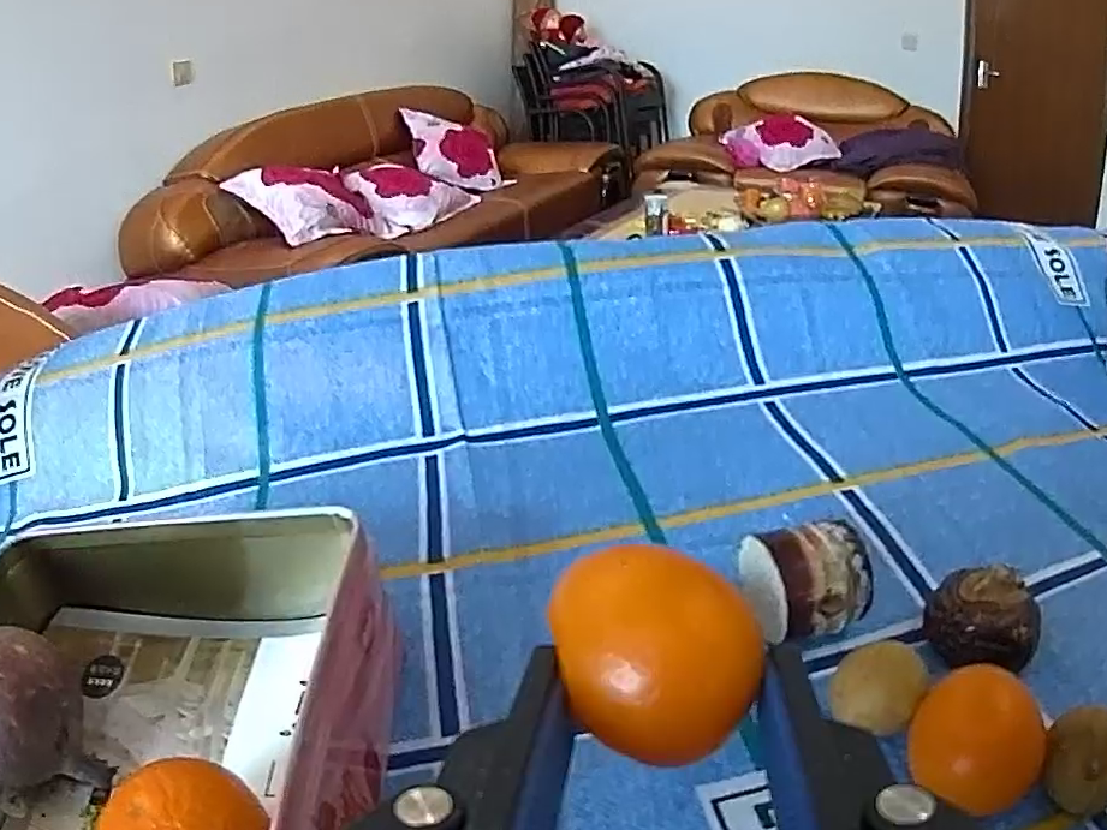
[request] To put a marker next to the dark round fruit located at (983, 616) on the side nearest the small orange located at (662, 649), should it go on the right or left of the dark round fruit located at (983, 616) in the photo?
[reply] left
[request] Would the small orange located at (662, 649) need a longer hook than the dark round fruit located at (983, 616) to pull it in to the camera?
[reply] no
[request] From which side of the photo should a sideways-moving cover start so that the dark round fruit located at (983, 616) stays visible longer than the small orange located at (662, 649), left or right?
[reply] left
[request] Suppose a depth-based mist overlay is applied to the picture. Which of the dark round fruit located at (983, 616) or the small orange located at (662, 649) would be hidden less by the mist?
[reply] the small orange
